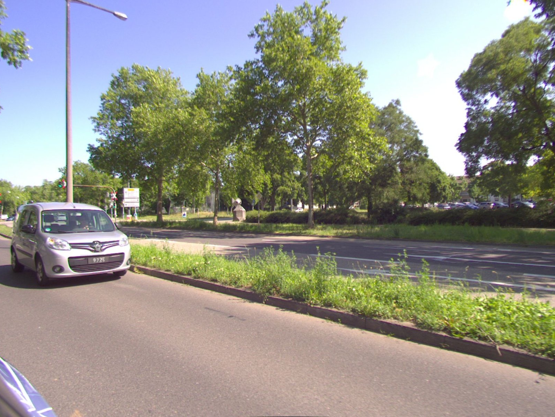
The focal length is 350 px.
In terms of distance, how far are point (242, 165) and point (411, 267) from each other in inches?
923

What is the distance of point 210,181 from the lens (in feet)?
142

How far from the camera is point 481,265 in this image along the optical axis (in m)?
8.79

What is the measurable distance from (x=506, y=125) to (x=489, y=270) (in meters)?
18.2

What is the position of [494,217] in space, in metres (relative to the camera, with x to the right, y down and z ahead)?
(14.75, 0.57, 22.99)

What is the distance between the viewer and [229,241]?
18.3 meters

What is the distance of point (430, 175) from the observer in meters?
31.8

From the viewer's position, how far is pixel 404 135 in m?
30.0

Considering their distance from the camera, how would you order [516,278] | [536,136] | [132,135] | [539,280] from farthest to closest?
[132,135] > [536,136] > [516,278] > [539,280]

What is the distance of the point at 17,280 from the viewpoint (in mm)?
8096

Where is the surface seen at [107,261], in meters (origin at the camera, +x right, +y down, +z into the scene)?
(-4.17, 1.25, 8.69)

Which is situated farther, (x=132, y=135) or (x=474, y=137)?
(x=132, y=135)

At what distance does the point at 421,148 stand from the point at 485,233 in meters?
16.1

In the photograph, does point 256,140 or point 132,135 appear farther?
point 132,135

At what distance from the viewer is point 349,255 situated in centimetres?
1149

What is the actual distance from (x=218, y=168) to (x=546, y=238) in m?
25.6

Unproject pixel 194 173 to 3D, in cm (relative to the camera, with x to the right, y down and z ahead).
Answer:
(-894, -361, 3758)

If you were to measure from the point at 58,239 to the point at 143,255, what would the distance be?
2404mm

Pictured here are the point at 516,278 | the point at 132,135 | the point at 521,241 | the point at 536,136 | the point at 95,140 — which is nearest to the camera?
the point at 516,278

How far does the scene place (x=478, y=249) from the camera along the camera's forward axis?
1279cm

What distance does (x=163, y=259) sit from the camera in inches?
373

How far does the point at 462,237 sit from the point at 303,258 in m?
8.96

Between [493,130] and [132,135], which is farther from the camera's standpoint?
[132,135]
